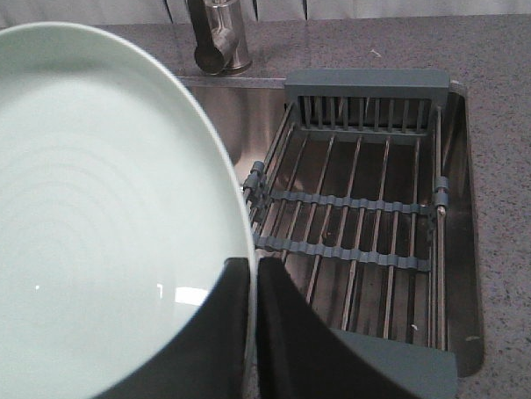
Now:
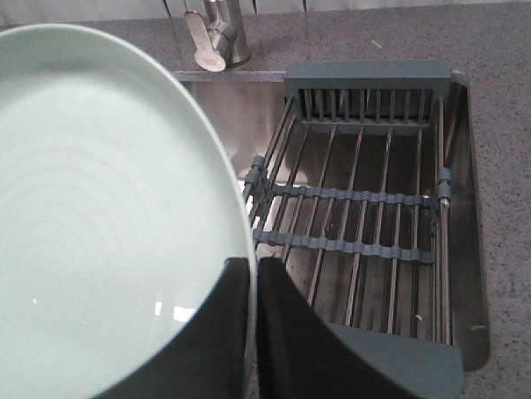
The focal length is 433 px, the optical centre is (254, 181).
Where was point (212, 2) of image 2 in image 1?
[215, 8]
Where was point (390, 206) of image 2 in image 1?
[387, 214]
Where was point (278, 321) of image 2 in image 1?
on the gripper
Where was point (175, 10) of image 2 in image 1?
[177, 15]
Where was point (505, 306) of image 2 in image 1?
[500, 313]
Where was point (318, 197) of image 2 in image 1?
[315, 203]
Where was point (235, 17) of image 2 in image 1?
[237, 23]
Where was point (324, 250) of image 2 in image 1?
[321, 256]
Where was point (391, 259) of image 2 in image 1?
[387, 267]
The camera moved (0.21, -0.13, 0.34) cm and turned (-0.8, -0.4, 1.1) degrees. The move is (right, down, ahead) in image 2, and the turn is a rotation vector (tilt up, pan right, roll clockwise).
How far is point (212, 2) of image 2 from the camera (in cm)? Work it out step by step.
Match in image 1: (215, 8)
Lens distortion: small
With the camera's turn undone = (215, 8) rotated by (0.8, 0.4, -1.1) degrees = (214, 2)
Shift in x = 214 - 212 = 2 px, too small to triangulate
Estimated depth: about 53.1 cm
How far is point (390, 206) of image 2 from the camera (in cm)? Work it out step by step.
Match in image 1: (387, 214)
Lens distortion: small
With the camera's turn undone = (387, 214) rotated by (0.8, 0.4, -1.1) degrees = (391, 205)
Shift in x = 391 - 390 = 1 px, too small to triangulate
Estimated depth: about 42.9 cm
